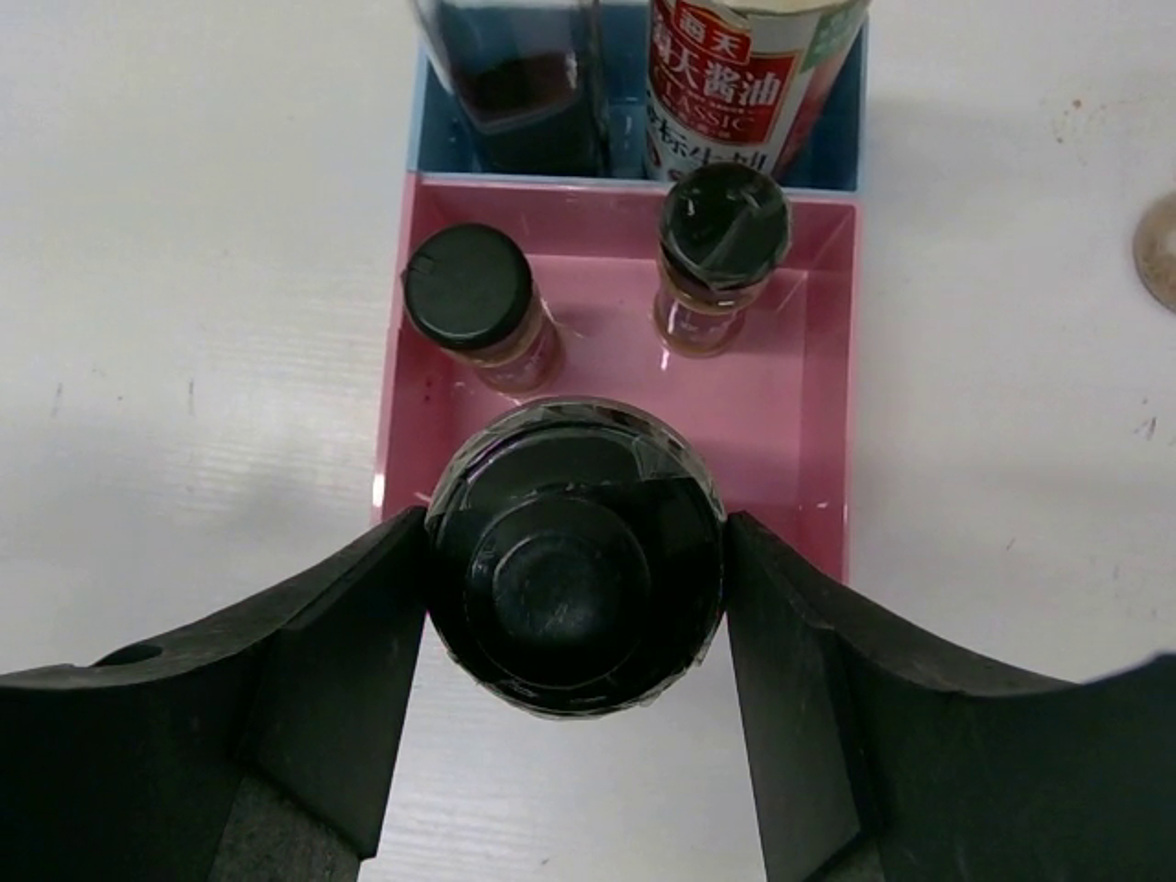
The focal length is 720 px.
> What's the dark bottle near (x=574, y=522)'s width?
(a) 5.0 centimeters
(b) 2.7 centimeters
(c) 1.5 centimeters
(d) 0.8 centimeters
(a) 5.0 centimeters
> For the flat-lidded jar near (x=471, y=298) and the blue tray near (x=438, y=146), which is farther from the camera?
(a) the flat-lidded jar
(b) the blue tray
(b) the blue tray
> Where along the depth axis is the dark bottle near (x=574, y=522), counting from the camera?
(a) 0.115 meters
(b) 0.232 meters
(a) 0.115 meters
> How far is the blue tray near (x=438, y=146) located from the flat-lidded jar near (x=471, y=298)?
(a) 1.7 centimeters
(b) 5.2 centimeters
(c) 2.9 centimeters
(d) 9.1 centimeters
(d) 9.1 centimeters
